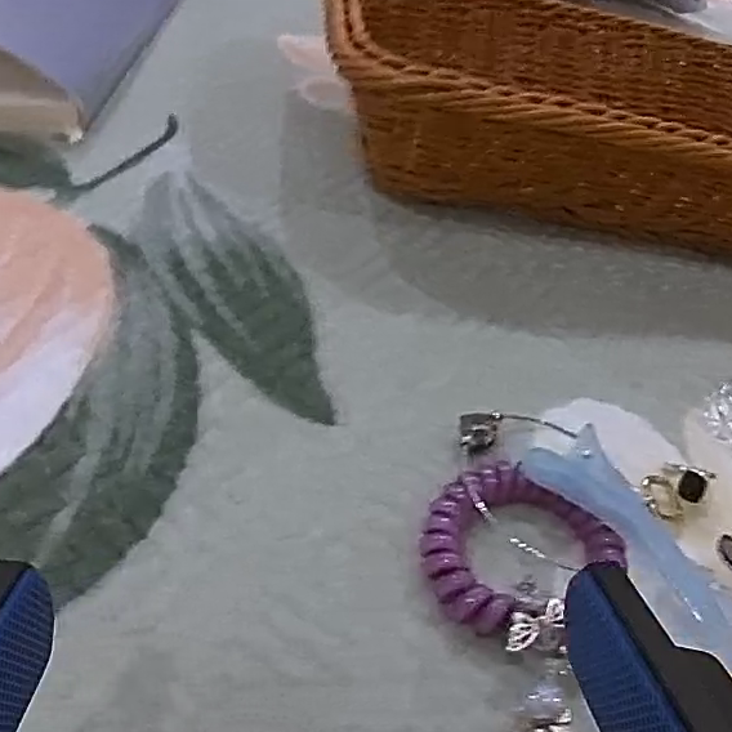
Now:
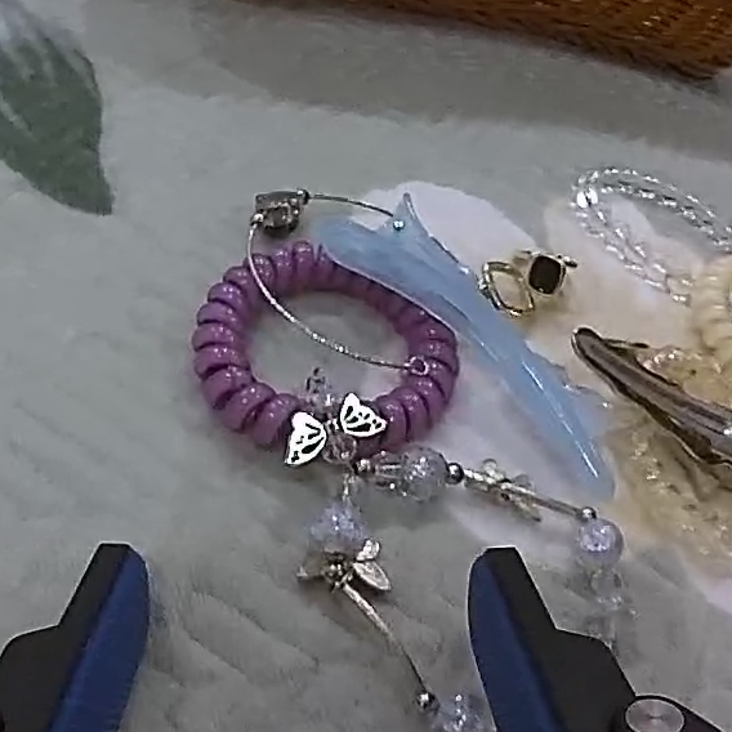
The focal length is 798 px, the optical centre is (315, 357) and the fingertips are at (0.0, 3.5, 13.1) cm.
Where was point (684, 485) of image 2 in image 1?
out of view
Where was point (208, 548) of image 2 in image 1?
[439, 715]
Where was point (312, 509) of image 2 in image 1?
[522, 685]
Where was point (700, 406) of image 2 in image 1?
out of view
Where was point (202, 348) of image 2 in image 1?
[431, 553]
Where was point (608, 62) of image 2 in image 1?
[730, 268]
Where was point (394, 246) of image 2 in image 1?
[580, 470]
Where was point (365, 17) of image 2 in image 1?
[525, 230]
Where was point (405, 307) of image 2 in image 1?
[586, 518]
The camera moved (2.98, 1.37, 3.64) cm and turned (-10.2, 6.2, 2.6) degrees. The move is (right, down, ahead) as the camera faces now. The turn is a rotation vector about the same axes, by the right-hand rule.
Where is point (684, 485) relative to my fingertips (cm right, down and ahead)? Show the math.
Match in image 1: out of view, so can't triangulate
Depth by eye ≈ 15.8 cm
Right of the camera ≈ 8.0 cm
Down from the camera ≈ 2.8 cm
Offset = (right, down, depth) − fingertips = (8.0, 2.8, 15.8) − (0.0, 3.5, 13.1) = (8.0, -0.7, 2.7) cm
Would closing now pinch that exact spot? no
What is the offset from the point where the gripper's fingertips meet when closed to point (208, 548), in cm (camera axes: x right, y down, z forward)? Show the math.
Match in image 1: (439, 715)
Lens distortion: too large to triangulate
Depth by eye ≈ 13.2 cm
Right of the camera = (x − centre x) × depth ÷ focal length = (208 − 315) × 13.2 ÷ 798 = -1.8 cm
Down from the camera = (y − centre y) × depth ÷ focal length = (548 − 357) × 13.2 ÷ 798 = 3.2 cm
Offset = (right, down, depth) − fingertips = (-1.8, 3.2, 13.2) − (0.0, 3.5, 13.1) = (-1.8, -0.3, 0.1) cm
Would closing now pinch that exact spot? yes
